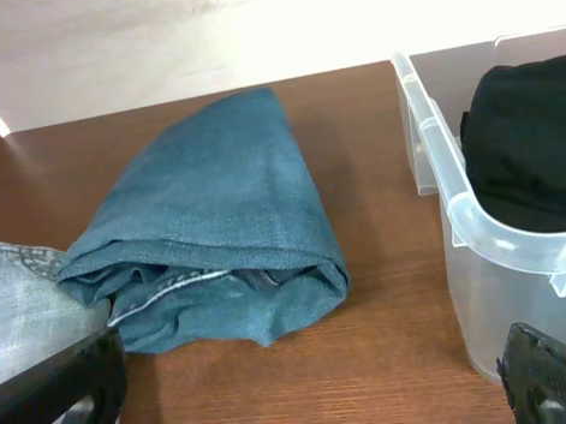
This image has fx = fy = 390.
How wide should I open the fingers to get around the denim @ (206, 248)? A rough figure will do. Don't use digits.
Eighteen centimetres
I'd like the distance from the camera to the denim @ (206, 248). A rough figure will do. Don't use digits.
Twenty-five centimetres
